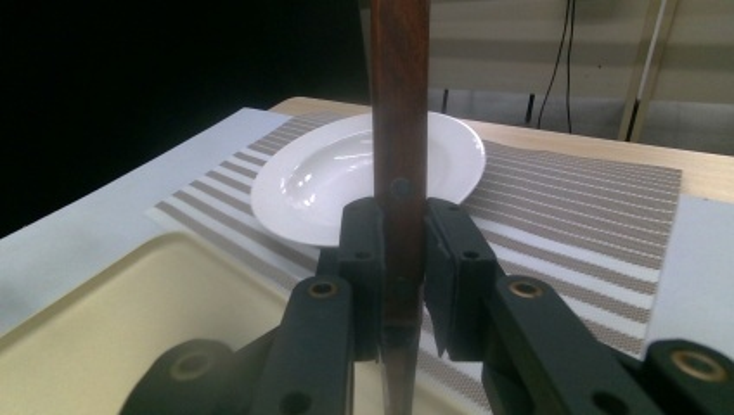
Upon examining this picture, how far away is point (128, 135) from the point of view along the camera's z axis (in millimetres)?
749

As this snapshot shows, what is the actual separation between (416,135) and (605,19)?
141.8 cm

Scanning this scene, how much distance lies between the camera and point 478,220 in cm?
30.4

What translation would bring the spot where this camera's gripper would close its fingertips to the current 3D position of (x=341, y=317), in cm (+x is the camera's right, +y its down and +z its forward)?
(-1.3, 1.1, -5.2)

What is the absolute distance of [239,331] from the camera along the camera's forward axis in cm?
25.9

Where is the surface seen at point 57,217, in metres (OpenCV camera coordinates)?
(-0.374, 0.012, 0.453)

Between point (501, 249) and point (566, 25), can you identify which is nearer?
point (501, 249)

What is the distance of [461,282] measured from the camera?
0.072 metres

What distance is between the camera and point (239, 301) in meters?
0.280

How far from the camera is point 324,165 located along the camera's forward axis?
15.60 inches

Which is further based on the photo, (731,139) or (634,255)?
(731,139)

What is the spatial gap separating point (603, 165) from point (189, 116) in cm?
80.4

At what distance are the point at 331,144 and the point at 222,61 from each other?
61.8cm

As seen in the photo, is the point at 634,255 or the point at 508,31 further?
the point at 508,31

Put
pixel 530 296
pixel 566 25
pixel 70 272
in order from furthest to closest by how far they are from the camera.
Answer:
pixel 566 25
pixel 70 272
pixel 530 296

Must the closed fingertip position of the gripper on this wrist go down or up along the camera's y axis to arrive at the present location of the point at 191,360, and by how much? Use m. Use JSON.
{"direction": "down", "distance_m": 0.016}

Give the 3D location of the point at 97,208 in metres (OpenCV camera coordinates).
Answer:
(-0.322, 0.002, 0.448)

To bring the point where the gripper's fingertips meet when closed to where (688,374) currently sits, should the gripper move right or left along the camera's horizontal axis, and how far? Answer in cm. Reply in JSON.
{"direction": "right", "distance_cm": 3.5}

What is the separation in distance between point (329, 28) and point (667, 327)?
115.7 centimetres

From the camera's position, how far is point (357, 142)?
411mm

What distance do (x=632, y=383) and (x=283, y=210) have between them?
11.67 inches

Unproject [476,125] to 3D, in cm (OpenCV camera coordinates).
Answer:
(13.8, -10.2, 46.9)

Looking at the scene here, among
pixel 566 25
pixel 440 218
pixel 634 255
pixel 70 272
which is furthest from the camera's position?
pixel 566 25

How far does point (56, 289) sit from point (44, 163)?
0.446m

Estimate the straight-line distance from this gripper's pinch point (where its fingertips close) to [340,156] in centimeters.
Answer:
30.2

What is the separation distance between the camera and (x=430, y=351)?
0.732ft

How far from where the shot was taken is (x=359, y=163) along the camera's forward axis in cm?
40.0
